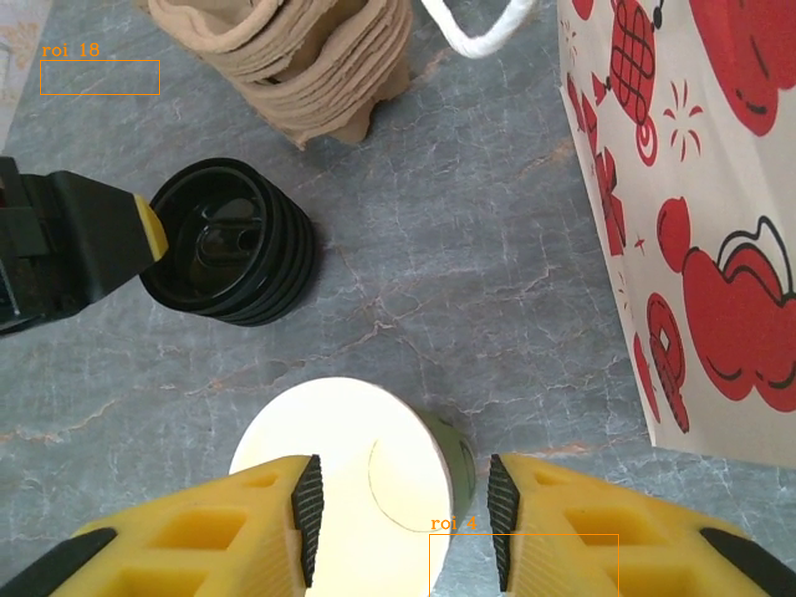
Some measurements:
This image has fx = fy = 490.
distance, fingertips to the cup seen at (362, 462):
18.7cm
